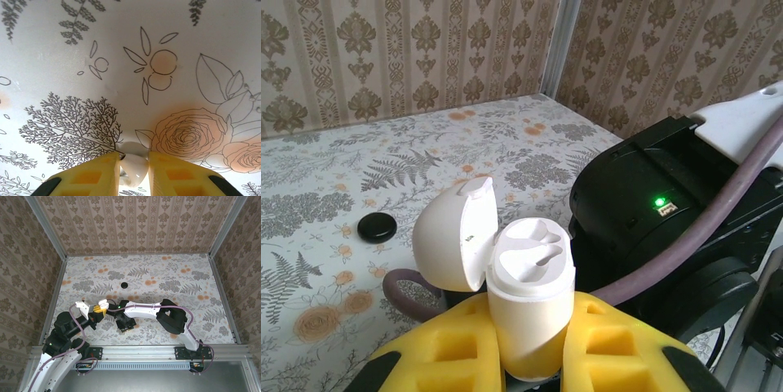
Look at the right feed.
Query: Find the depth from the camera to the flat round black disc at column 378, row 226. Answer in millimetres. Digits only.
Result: 422
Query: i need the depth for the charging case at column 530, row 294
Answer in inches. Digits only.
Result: 2.6
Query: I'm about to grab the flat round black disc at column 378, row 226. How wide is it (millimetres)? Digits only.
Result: 48
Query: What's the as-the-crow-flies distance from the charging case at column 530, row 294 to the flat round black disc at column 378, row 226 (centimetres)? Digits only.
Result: 40.8
